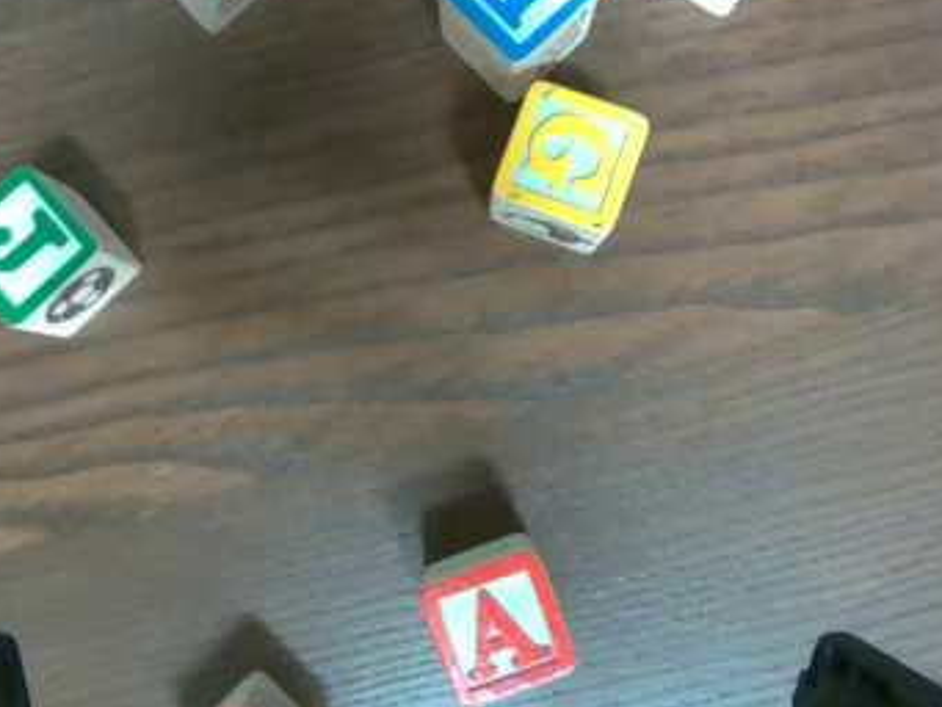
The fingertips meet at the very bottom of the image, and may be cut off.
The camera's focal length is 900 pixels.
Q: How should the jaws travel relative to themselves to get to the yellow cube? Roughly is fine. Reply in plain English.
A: 41 millimetres to the right, 24 millimetres up and 142 millimetres forward, relative to the hand.
